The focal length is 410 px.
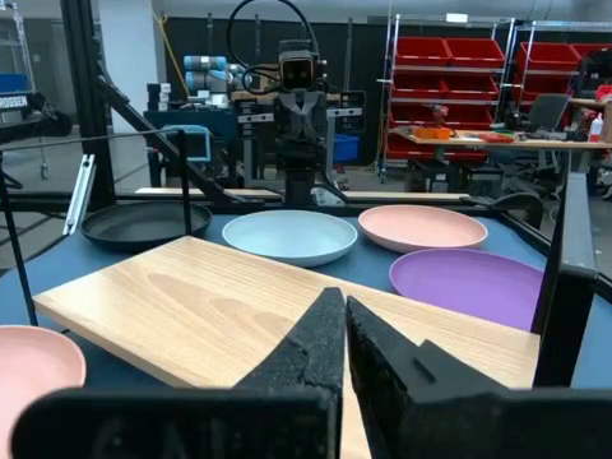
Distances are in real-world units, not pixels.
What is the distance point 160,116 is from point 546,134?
2.807 m

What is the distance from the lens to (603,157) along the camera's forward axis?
3.738m

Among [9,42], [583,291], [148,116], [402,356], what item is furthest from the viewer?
[9,42]

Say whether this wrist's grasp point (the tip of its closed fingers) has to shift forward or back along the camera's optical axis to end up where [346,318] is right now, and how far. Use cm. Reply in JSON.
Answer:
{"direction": "back", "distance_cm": 1.9}

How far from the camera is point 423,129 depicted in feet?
10.130

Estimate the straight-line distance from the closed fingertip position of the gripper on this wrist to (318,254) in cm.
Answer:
41.0

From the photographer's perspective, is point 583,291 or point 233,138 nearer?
point 583,291

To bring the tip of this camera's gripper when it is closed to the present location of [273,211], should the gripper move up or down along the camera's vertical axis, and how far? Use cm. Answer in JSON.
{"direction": "up", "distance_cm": 5.2}

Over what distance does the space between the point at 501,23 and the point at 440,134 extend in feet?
6.114

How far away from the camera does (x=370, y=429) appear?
80 mm

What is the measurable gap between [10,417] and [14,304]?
18.2 cm

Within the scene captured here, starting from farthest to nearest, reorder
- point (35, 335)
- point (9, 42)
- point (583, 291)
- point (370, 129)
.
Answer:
point (370, 129)
point (9, 42)
point (35, 335)
point (583, 291)

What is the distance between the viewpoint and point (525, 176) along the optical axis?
362.4 centimetres

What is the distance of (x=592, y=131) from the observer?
2.968 m

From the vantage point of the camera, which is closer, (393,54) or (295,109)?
(295,109)

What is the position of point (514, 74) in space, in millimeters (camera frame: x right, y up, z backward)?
(2083, 1550, -4160)

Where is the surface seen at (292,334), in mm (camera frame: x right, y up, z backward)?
(-3, -20, -78)

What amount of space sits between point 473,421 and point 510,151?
11.954ft

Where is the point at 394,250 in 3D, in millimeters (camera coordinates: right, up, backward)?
(124, -30, -587)

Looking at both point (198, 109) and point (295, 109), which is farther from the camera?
point (198, 109)

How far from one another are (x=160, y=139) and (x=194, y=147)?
1793mm

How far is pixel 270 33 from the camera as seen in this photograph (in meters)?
4.189

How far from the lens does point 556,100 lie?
3564 mm

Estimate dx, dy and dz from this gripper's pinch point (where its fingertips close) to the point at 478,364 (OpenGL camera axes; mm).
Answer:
(116, -78, -190)

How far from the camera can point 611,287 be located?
0.471 metres

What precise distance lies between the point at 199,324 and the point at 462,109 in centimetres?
413.0

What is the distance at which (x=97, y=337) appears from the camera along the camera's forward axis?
1.057ft
